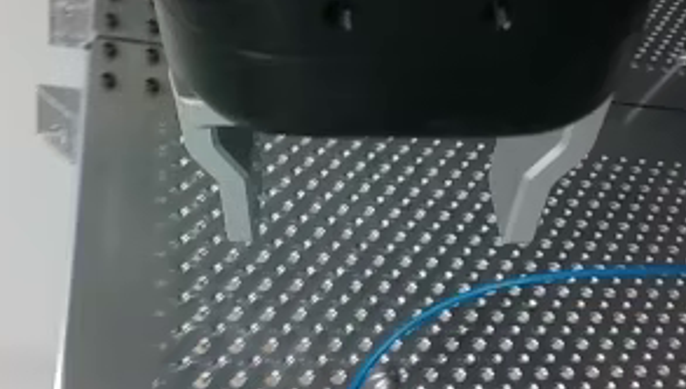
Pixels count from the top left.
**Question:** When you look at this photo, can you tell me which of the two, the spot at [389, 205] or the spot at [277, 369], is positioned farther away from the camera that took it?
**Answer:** the spot at [389, 205]

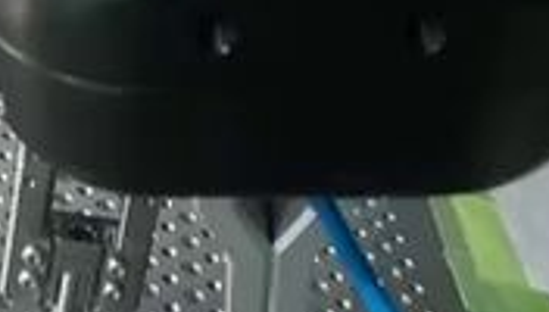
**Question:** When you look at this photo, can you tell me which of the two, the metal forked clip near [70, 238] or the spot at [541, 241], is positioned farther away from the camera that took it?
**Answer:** the spot at [541, 241]

